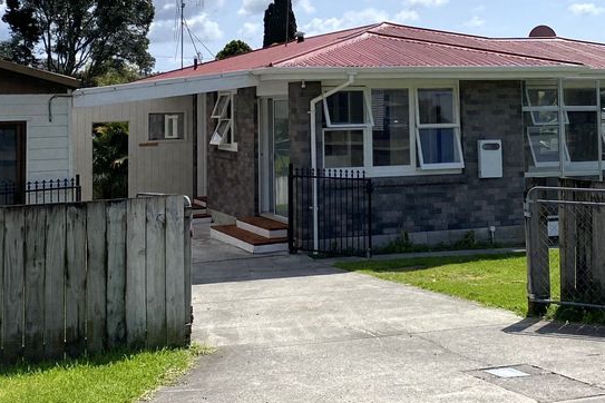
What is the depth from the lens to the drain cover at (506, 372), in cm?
727.3
